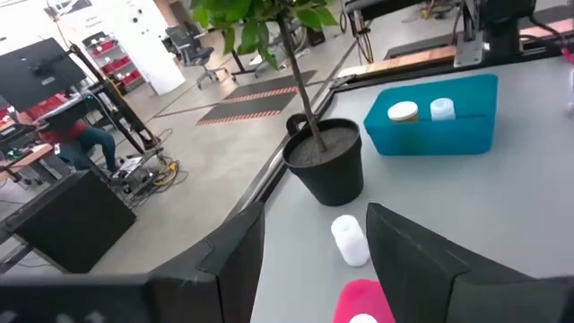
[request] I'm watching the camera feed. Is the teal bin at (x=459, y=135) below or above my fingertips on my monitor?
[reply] above
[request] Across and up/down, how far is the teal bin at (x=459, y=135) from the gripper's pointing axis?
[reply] right 22.9cm and down 4.6cm
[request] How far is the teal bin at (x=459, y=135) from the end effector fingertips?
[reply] 38.2cm
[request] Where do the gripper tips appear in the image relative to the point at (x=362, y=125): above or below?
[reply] below
